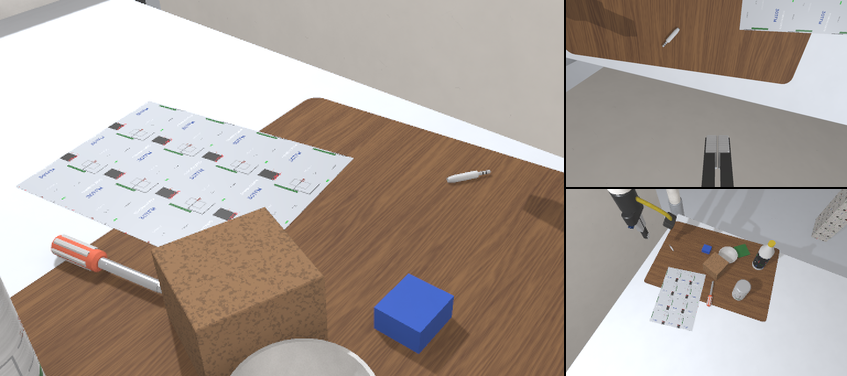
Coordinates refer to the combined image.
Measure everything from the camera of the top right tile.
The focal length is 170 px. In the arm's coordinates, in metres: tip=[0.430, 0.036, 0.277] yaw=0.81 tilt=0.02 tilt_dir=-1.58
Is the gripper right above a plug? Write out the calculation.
Plug: pixel (671, 36)
Going straight down, the gripper lands at: (718, 63)
Gap right in the picture ~ -0.081 m
Gap up in the picture ~ 0.053 m
Picture right, in the arm's axes = (cos(yaw), sin(yaw)) = (cos(0.81), sin(0.81)) = (0.689, 0.724)
Picture up, in the arm's axes = (-sin(yaw), cos(yaw)) = (-0.724, 0.689)
Move = gap right * picture right + gap up * picture up = -0.081 * (0.689, 0.724) + 0.053 * (-0.724, 0.689) = (-0.094, -0.022) m
New position = tip + move = (0.430, 0.036) + (-0.094, -0.022) = (0.336, 0.014) m
Length of the move = sqrt((-0.094)**2 + (-0.022)**2) = 0.097 m
Lined up (within 0.02 m)? 0.097 >= 0.02, so no
